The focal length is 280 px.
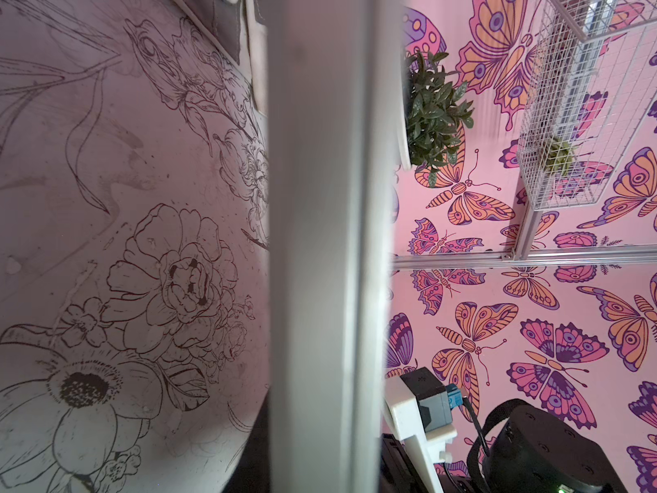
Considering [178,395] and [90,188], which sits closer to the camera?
[90,188]

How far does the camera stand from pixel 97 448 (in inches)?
5.26

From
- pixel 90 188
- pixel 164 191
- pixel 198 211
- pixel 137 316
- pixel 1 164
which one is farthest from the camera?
pixel 198 211

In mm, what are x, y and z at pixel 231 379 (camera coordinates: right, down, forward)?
(-82, 103, 227)

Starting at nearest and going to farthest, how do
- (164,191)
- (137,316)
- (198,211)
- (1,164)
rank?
(1,164) → (137,316) → (164,191) → (198,211)

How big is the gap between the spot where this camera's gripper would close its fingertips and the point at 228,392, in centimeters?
16.0

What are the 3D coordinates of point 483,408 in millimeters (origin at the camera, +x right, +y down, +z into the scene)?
(368, 365, 701)

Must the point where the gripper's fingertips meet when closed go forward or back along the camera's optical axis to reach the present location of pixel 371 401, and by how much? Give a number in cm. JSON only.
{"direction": "back", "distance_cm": 4.4}

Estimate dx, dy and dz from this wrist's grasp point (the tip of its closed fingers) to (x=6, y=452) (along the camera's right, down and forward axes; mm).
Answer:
(-123, 30, 8)

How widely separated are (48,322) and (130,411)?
0.214ft

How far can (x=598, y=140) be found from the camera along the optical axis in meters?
0.566

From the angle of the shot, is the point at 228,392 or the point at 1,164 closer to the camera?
the point at 1,164

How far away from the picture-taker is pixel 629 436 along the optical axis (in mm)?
613

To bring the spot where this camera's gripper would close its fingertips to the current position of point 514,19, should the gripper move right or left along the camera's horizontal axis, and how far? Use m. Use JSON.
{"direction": "right", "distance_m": 0.288}

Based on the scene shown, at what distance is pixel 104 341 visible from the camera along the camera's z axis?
139mm

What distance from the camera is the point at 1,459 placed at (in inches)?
4.01

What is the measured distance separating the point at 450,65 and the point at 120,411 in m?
0.613

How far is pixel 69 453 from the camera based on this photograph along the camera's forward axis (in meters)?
0.123

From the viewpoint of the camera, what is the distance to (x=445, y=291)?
87.8 centimetres

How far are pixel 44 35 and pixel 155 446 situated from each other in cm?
21.6

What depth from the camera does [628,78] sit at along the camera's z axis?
1.582 ft

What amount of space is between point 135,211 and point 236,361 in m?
0.140

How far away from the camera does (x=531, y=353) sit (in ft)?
2.393

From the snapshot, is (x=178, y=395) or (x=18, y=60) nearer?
(x=18, y=60)

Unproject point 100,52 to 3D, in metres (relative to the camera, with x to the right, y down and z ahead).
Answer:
(-0.129, -0.103, 0.145)

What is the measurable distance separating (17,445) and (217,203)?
0.166 meters

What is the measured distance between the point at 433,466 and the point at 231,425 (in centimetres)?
16.3
